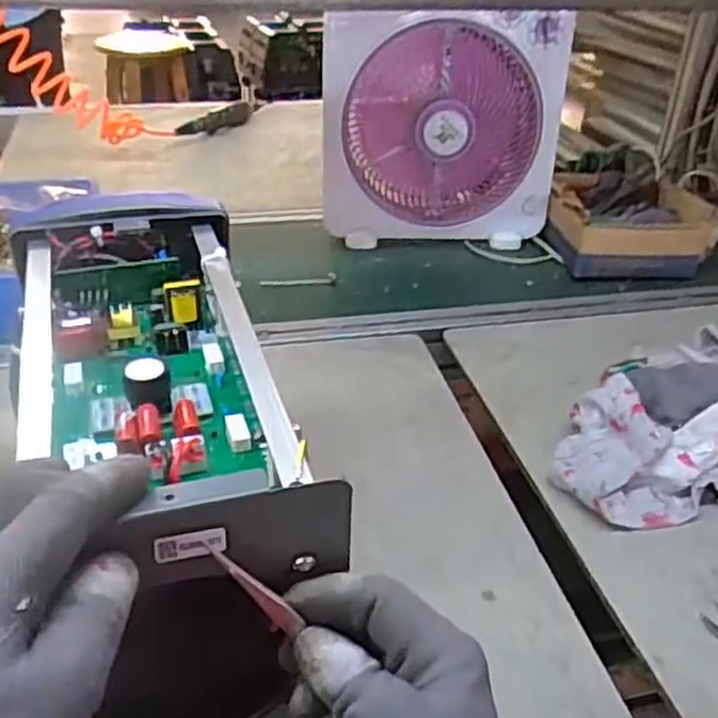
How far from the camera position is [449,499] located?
2.258 feet

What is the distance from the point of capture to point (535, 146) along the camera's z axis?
1.101 meters

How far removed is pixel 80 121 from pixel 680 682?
4.584ft

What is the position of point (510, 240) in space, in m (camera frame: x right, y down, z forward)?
(0.227, -0.178, 1.162)

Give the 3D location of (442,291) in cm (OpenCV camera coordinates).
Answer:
(11.2, -9.0, 103.7)

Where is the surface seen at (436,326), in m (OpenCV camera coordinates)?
(0.097, -0.040, 0.966)

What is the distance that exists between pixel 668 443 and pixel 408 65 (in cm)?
65.9

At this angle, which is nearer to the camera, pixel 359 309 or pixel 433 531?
pixel 433 531

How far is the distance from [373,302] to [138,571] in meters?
0.718

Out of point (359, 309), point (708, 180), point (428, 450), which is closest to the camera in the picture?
point (428, 450)

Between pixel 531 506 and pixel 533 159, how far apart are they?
0.585m

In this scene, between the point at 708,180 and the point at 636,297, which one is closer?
the point at 636,297

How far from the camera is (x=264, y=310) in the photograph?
942 millimetres

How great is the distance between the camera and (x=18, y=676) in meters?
0.235

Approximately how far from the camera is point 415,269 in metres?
1.093

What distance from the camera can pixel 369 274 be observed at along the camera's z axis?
106.0 cm

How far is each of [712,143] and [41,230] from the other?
1.155 m

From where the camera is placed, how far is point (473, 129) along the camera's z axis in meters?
1.079

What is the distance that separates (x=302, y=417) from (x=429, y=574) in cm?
21.1

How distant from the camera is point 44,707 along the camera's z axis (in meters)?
0.237

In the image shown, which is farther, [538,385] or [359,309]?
[359,309]

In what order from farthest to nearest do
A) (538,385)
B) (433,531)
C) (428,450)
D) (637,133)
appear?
(637,133) → (538,385) → (428,450) → (433,531)

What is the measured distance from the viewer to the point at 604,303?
1036 millimetres
